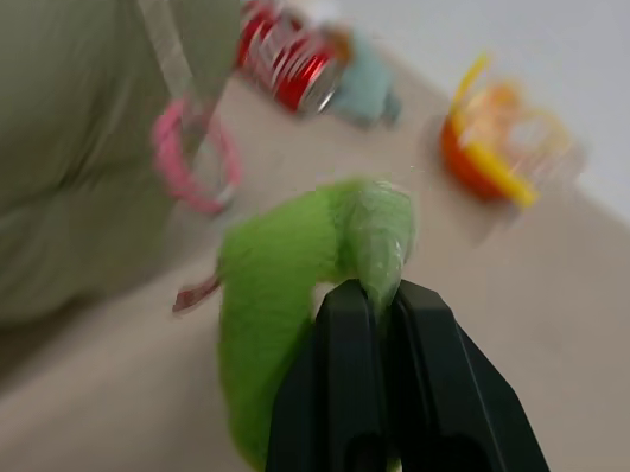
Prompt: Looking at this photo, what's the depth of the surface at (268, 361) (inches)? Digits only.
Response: 3.7

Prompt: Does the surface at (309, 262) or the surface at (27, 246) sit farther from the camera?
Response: surface at (27, 246)

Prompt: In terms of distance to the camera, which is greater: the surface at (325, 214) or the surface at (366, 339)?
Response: surface at (325, 214)

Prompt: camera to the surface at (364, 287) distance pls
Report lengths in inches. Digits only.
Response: 3.6

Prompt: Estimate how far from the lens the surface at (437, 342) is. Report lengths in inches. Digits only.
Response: 2.8

